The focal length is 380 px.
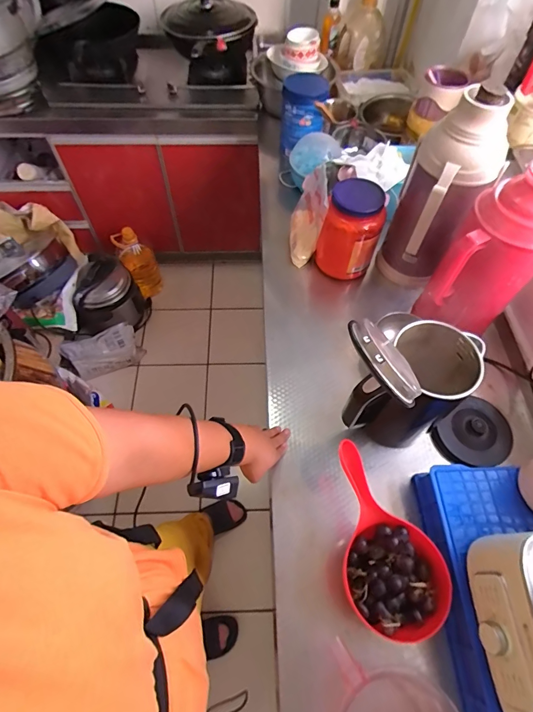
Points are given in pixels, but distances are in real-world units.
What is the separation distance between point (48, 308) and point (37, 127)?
0.613m

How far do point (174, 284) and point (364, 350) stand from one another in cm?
153.0

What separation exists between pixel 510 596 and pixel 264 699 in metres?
0.877

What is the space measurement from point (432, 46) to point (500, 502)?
4.386 feet

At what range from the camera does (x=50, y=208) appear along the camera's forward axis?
149.4cm

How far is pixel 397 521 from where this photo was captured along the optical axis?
0.572m

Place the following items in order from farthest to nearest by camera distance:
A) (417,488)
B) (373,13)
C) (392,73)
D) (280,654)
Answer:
(392,73)
(373,13)
(417,488)
(280,654)

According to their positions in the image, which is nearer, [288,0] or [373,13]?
[373,13]

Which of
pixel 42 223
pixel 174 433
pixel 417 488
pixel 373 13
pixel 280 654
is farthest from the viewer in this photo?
pixel 42 223

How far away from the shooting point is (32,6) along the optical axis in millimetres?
1285

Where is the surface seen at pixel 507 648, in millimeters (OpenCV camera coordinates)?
(286, 347, 451)

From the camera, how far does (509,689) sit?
0.442m

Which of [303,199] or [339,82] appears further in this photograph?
[339,82]

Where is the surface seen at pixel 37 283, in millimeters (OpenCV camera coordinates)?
(-837, -267, 1390)

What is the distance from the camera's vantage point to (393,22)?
1148 mm

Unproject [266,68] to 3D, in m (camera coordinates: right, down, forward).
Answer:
(0.001, -0.927, 1.224)

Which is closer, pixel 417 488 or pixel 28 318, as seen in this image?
pixel 417 488

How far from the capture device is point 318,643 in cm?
55.7

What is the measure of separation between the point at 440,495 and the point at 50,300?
1.471 meters

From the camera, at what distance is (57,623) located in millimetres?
221

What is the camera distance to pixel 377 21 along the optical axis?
1152 mm

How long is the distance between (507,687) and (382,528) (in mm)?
210

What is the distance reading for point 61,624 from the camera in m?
0.222
